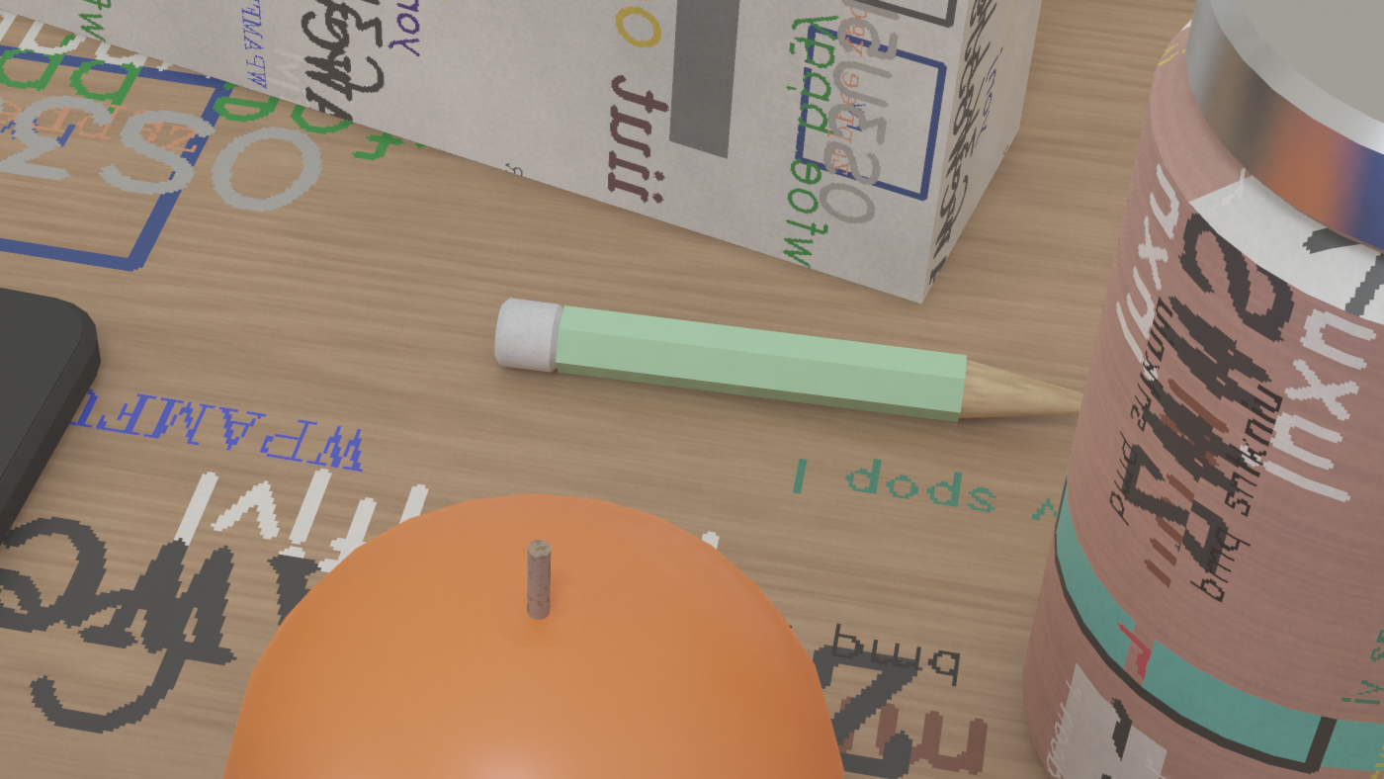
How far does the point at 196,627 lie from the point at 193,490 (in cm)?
2.7

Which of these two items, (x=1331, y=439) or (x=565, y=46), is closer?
(x=1331, y=439)

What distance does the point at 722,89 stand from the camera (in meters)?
0.403

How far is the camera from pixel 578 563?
28.2cm

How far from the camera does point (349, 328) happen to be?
1.328 ft

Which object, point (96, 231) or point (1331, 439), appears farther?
point (96, 231)

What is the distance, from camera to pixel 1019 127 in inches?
17.78

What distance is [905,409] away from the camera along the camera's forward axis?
0.393 m

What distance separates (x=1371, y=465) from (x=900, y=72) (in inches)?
5.35

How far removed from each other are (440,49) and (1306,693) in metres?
0.194

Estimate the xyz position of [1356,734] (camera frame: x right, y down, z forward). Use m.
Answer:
(0.079, 0.041, 0.299)

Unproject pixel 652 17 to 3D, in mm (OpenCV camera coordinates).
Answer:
(-6, -59, 399)

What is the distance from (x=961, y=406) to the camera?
0.390 meters

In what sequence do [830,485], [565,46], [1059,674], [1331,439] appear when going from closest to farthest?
1. [1331,439]
2. [1059,674]
3. [830,485]
4. [565,46]

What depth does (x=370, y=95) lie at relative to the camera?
1.429ft

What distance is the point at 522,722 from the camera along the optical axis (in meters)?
0.267

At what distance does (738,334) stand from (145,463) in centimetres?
9.3

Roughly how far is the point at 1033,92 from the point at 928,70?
0.080 meters

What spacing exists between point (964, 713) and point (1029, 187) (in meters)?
0.119

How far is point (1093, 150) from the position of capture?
0.448 meters

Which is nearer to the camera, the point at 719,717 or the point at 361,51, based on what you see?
the point at 719,717

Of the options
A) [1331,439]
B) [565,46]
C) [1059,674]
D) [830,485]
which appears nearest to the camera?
[1331,439]

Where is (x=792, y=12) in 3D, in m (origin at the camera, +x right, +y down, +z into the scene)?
(0.015, -0.058, 0.387)
